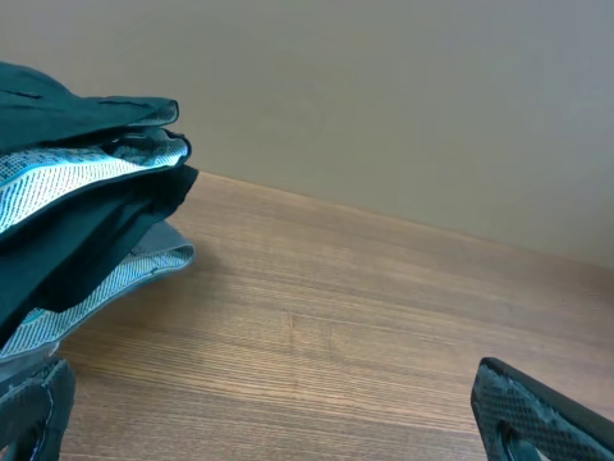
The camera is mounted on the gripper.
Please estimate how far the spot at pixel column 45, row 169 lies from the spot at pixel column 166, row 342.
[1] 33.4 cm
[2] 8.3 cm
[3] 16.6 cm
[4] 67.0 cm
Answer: 3
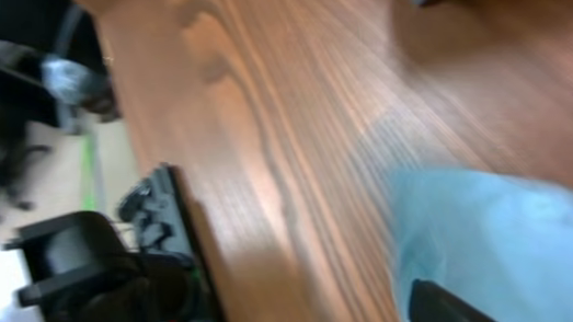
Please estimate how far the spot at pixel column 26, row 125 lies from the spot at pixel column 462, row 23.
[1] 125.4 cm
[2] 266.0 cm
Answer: 2
